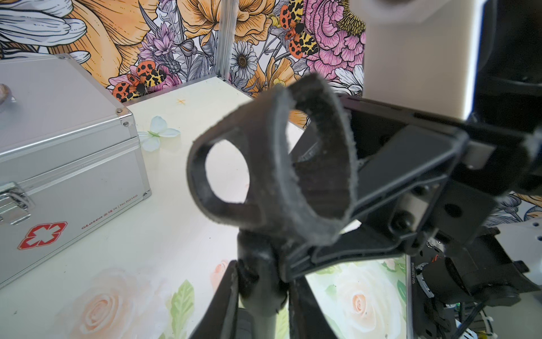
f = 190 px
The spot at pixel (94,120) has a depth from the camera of 20.9 centimeters.
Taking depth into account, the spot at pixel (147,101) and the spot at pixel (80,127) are 34.5 centimeters apart.
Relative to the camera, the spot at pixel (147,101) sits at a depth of 50.0 centimeters.
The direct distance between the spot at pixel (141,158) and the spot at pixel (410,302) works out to 50.4 centimeters.
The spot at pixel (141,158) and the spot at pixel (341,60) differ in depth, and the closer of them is the spot at pixel (141,158).
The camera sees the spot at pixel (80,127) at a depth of 19.8 centimeters.
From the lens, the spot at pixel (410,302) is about 34.0 centimeters away.
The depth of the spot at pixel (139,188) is 30.3 centimeters.
